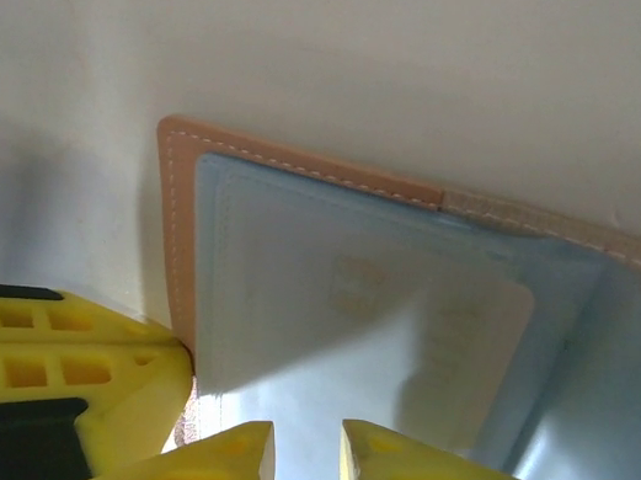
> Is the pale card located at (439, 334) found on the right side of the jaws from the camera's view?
yes
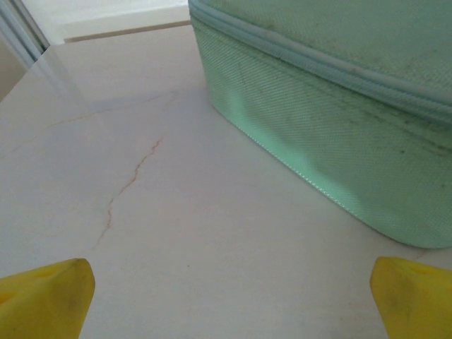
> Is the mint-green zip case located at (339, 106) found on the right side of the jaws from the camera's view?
yes
